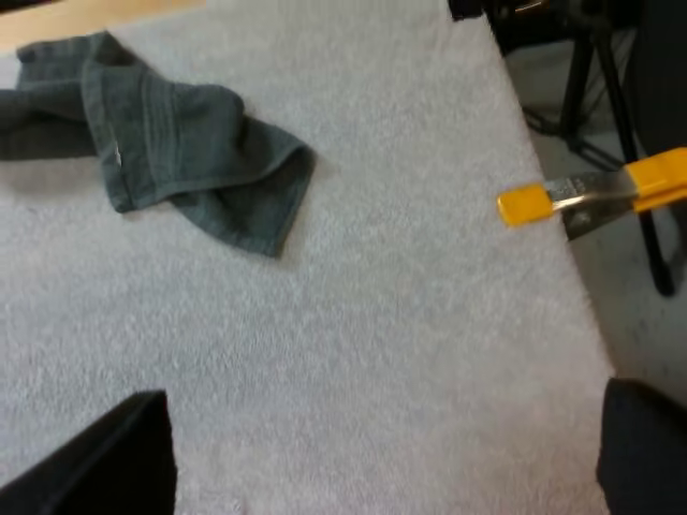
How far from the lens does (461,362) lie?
0.41 m

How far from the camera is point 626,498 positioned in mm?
101

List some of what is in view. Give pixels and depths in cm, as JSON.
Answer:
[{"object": "crumpled towel", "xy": [162, 140], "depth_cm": 47.9}]

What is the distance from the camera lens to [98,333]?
0.45 m

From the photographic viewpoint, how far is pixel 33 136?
503 millimetres

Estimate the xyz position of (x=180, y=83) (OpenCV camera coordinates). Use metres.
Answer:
(-0.129, -0.140, 0.498)

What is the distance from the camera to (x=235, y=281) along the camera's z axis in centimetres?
45.0

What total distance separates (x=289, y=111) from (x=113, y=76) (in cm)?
13.1

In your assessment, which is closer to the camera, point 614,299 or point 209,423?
point 209,423

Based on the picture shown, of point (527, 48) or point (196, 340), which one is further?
point (527, 48)

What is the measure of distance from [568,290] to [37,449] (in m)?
0.35

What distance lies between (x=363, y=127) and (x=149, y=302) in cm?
20.0

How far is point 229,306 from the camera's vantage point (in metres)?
0.44

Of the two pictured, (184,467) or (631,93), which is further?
(631,93)

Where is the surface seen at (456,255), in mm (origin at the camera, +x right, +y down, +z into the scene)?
(71, -8, 439)

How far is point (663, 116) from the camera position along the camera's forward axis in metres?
0.93

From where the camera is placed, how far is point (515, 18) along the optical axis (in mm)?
1178

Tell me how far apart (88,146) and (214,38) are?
13.5 cm
